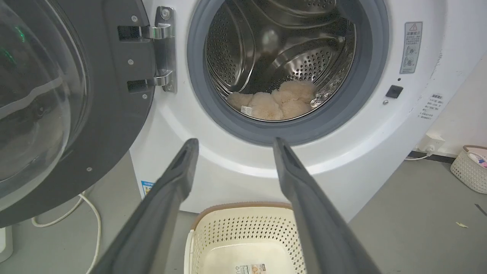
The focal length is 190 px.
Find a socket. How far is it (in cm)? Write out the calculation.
Location: (432, 142)
Opposite edges: (423, 152), (438, 135)
Span in the image = sqrt((438 - 423)^2 + (152 - 135)^2) = 23 px
Physical span: about 11.3 cm
Depth = focal length * physical span / span in the image = 190 * 11.3 / 23 = 93.3 cm
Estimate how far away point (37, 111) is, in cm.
16.9
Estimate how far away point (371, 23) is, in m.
0.267
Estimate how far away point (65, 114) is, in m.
0.189
